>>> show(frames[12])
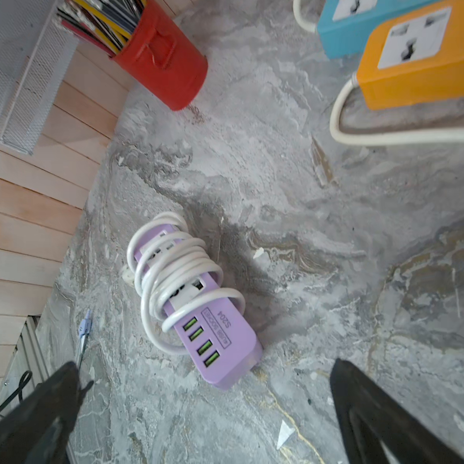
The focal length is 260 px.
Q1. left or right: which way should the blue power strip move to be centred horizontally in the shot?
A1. left

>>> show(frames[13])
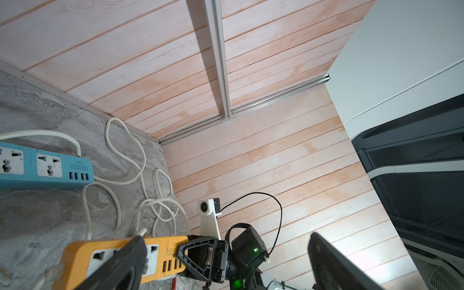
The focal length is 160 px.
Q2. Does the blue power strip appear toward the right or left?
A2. left

